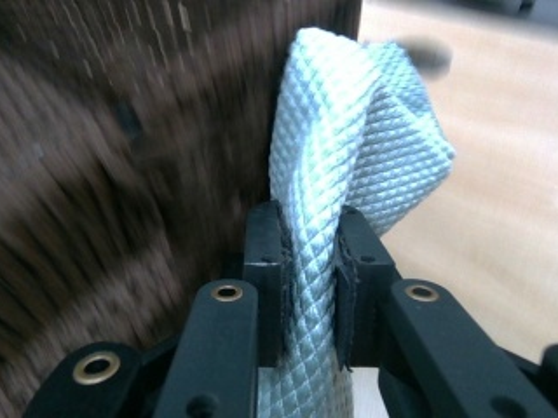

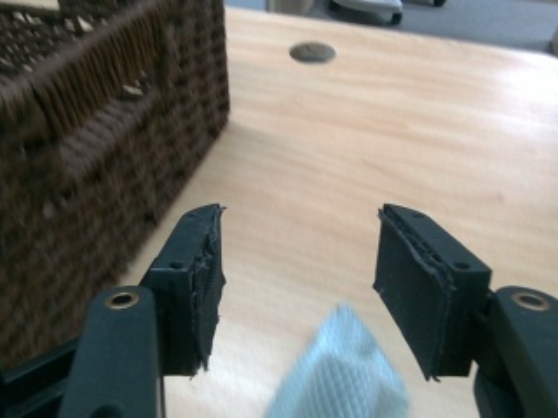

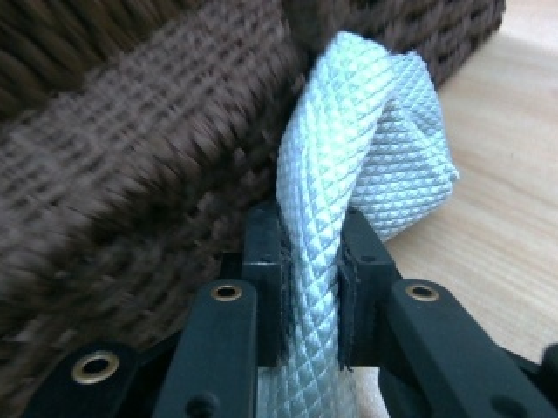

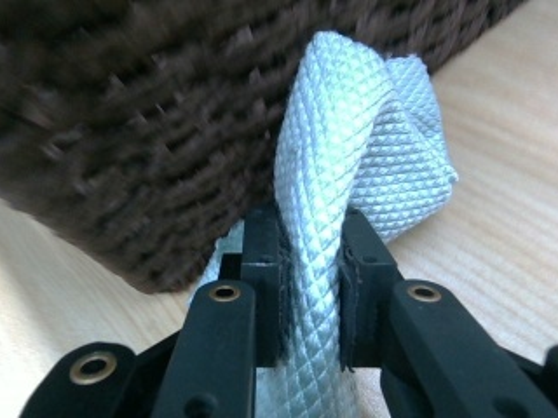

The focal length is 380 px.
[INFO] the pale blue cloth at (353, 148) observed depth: 85 mm
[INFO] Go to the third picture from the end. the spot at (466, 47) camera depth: 415 mm
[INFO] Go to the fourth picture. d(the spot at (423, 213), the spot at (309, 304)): 51 mm
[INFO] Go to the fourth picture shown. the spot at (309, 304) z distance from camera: 81 mm
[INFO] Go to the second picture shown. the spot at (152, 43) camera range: 199 mm
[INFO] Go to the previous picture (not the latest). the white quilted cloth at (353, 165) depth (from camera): 87 mm
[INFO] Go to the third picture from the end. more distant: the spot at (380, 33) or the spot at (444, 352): the spot at (380, 33)
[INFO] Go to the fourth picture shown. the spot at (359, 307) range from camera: 75 mm
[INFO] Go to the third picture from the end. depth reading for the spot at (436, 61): 394 mm
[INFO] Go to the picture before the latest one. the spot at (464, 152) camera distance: 155 mm
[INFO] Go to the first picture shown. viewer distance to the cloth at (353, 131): 89 mm
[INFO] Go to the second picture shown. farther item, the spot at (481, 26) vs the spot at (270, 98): the spot at (481, 26)
